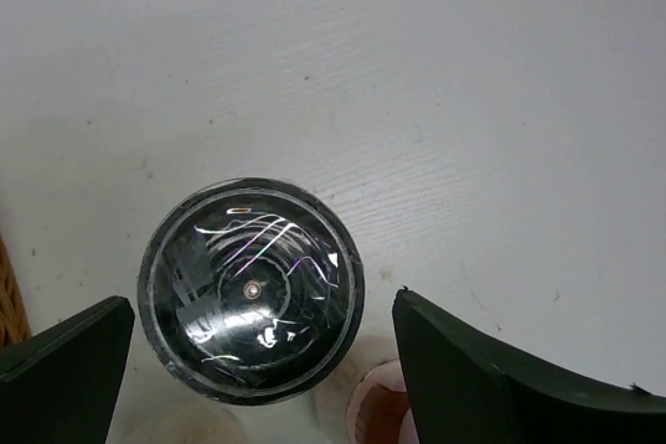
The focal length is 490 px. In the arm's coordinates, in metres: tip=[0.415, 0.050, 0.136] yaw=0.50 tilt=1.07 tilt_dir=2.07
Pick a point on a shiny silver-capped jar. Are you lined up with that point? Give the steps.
Shiny silver-capped jar: at (252, 292)
Going straight down, the gripper lands at: (261, 305)
Error right in the picture ≈ -0.002 m
Error up in the picture ≈ 0.003 m
Picture right, in the arm's axes = (cos(yaw), sin(yaw)) = (cos(0.50), sin(0.50)) = (0.878, 0.479)
Picture up, in the arm's axes = (-sin(yaw), cos(yaw)) = (-0.479, 0.878)
Move = error right * picture right + error up * picture up = -0.002 * (0.878, 0.479) + 0.003 * (-0.479, 0.878) = (-0.003, 0.002) m
Target = tip + move = (0.415, 0.050) + (-0.003, 0.002) = (0.412, 0.052) m
Length of the move = sqrt((-0.003)^2 + 0.002^2) = 0.004 m
Lined up (within 0.02 m)? 0.004 < 0.02, so yes
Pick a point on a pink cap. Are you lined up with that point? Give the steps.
Pink cap: at (393, 438)
Going straight down, the gripper lands at: (261, 305)
Error right in the picture ≈ 0.040 m
Error up in the picture ≈ -0.041 m
Picture right, in the arm's axes = (cos(yaw), sin(yaw)) = (cos(0.50), sin(0.50)) = (0.878, 0.479)
Picture up, in the arm's axes = (-sin(yaw), cos(yaw)) = (-0.479, 0.878)
Move = error right * picture right + error up * picture up = 0.040 * (0.878, 0.479) + (-0.041) * (-0.479, 0.878) = (0.055, -0.017) m
Target = tip + move = (0.415, 0.050) + (0.055, -0.017) = (0.470, 0.033) m
Length of the move = sqrt(0.055^2 + (-0.017)^2) = 0.058 m
Lined up (within 0.02 m)? 0.058 >= 0.02, so no
